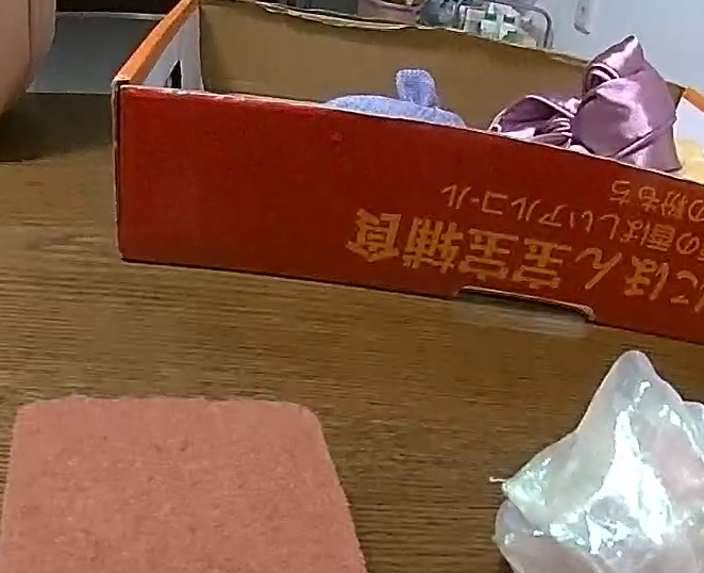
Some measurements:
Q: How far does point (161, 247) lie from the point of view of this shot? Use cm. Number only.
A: 29
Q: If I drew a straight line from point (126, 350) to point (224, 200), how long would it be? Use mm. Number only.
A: 69
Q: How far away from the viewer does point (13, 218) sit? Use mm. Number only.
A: 315
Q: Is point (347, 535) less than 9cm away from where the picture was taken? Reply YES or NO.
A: NO
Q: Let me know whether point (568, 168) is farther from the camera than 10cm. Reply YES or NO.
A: YES
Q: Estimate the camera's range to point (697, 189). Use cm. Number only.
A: 29
